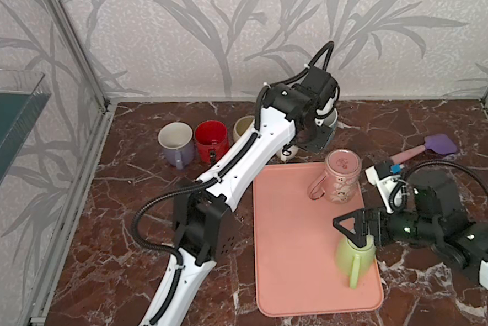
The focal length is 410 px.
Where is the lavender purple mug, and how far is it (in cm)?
(176, 138), 106.1 cm
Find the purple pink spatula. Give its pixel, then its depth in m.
(441, 143), 1.140 m
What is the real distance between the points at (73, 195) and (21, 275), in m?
0.236
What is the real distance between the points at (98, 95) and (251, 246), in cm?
68.9
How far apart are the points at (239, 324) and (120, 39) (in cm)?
79.2
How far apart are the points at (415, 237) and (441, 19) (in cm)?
65.0
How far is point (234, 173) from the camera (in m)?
0.612
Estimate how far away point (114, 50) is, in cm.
114.1
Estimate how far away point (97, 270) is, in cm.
90.3
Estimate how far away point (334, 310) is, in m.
0.857
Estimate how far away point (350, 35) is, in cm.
112.0
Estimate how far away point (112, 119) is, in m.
1.209
